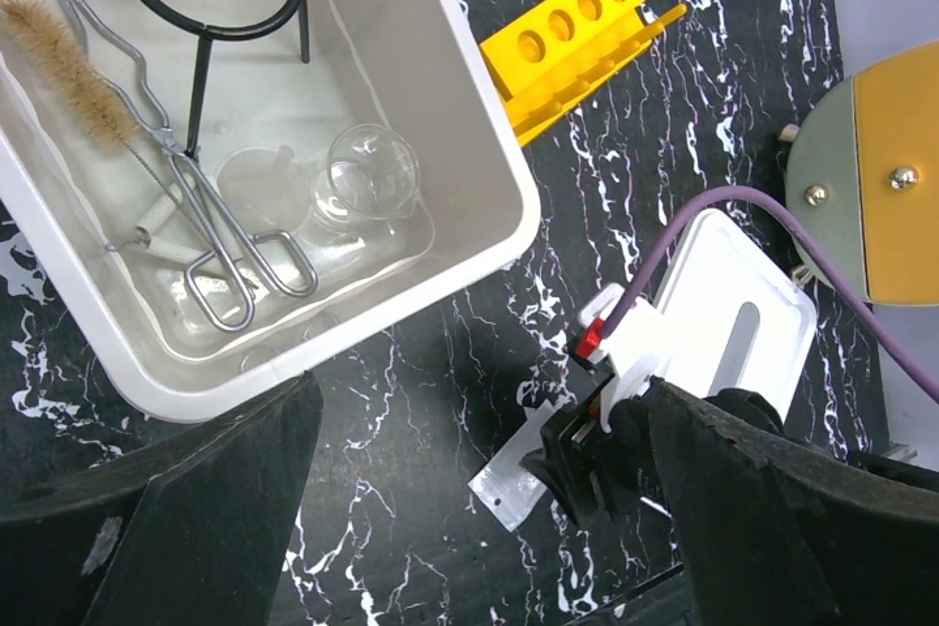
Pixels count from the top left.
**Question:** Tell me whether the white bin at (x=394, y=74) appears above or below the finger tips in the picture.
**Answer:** Above.

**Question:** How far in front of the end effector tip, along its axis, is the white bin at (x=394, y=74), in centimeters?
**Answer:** 25.0 centimeters.

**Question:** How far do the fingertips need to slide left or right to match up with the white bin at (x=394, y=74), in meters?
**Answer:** Left by 0.055 meters.

